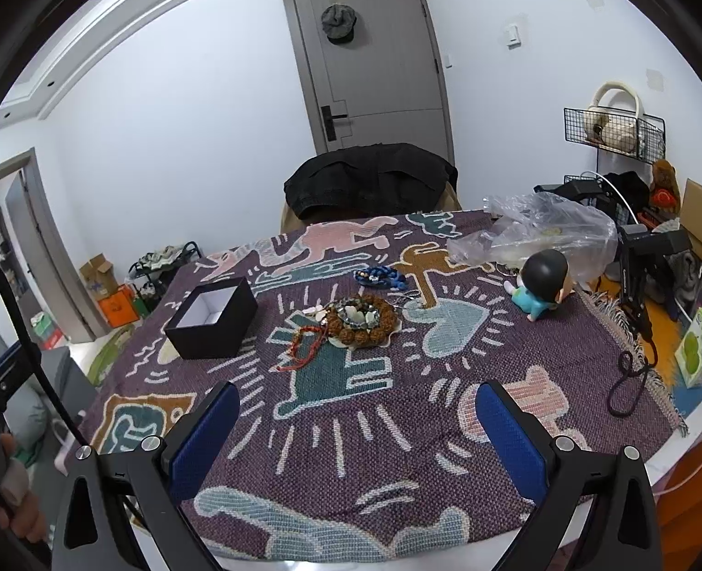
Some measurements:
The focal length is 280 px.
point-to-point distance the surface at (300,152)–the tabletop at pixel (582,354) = 1.781 m
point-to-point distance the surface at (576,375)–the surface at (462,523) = 0.195 m
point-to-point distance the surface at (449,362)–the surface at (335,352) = 0.133 m
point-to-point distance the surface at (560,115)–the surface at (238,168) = 1.775 m
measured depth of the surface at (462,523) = 0.140 m
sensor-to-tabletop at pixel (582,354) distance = 0.236 m
